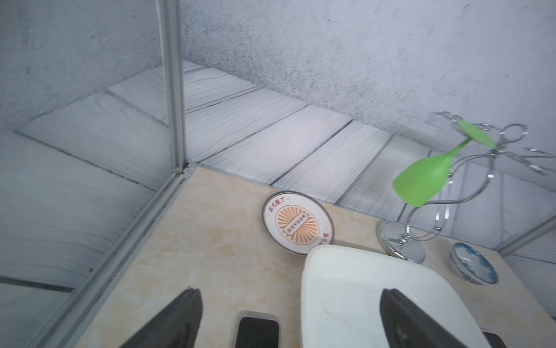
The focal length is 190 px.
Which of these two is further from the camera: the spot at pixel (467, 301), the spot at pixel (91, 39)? The spot at pixel (467, 301)
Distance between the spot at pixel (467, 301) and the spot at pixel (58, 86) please 95 centimeters
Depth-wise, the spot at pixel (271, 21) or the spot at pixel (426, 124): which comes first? The spot at pixel (271, 21)
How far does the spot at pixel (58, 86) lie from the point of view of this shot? 31 centimeters
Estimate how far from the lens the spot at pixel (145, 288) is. 32 centimeters
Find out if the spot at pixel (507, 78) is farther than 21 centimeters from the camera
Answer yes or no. Yes
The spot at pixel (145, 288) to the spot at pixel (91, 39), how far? 39 centimeters
